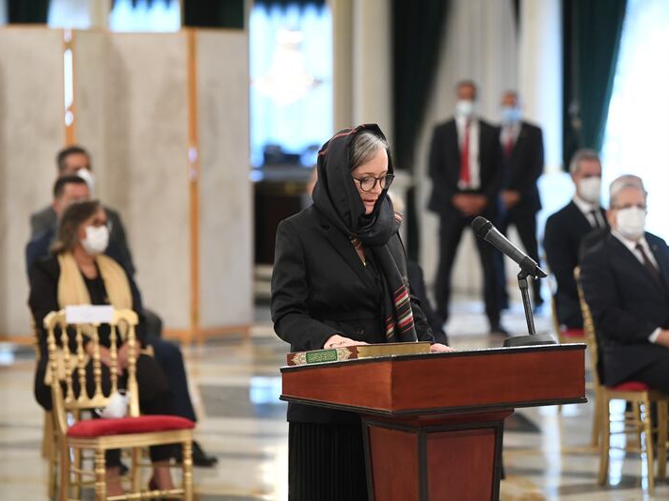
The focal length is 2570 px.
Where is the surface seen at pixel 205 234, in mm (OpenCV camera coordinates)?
(-992, -123, 19766)

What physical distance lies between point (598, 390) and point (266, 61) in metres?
21.9

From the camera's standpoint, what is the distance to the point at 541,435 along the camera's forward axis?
42.4ft

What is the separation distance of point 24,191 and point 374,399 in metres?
13.8

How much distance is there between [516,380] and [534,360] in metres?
0.07

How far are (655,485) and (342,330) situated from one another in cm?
478

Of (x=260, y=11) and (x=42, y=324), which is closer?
(x=42, y=324)

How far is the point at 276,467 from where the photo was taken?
1148 cm

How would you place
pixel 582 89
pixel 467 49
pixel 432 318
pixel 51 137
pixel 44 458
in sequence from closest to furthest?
1. pixel 432 318
2. pixel 44 458
3. pixel 51 137
4. pixel 582 89
5. pixel 467 49

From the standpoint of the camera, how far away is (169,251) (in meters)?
19.7

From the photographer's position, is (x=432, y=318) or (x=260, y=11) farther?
(x=260, y=11)

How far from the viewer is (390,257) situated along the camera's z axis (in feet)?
20.8

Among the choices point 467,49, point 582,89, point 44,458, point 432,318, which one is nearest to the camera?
point 432,318

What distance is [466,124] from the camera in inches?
789

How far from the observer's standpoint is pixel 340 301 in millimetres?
6227

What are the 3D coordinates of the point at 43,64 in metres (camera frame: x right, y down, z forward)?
(-2.14, -1.37, 18.89)

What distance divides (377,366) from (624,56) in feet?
59.1

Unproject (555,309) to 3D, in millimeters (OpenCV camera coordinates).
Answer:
(1183, 317, 13742)

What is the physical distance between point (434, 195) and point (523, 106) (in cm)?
433

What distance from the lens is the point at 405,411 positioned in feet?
17.2

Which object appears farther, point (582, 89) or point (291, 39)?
point (291, 39)

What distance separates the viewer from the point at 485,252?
19.7 metres

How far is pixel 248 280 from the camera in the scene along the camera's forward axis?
20.3m
